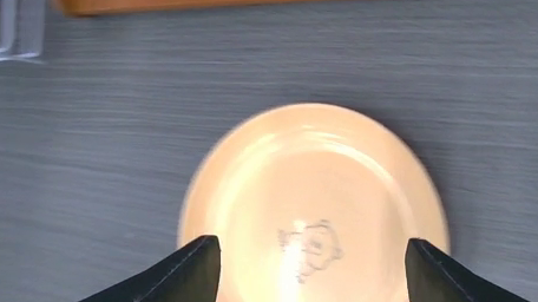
The plate near (313, 196): nearer than 40 cm to the end effector's fingertips?
yep
